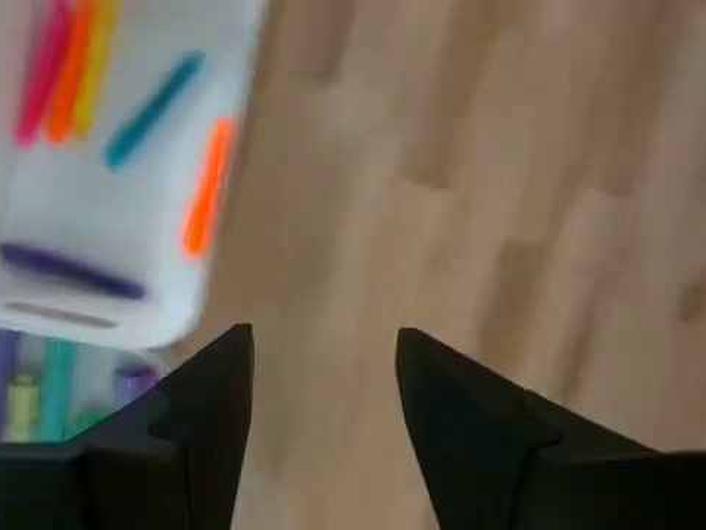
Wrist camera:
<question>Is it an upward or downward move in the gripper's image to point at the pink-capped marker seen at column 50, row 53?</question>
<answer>up</answer>
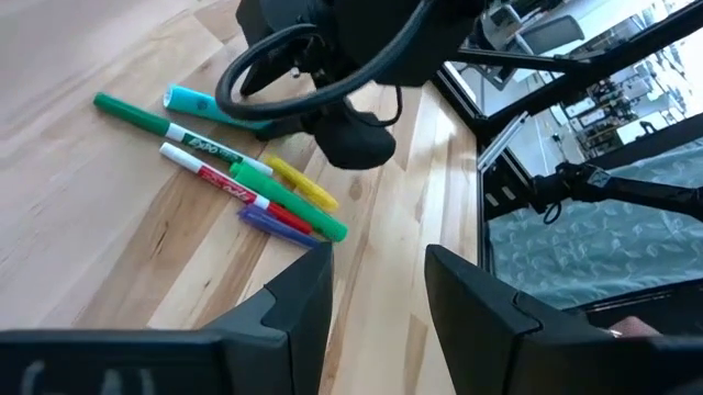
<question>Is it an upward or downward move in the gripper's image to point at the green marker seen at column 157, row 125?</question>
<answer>up</answer>
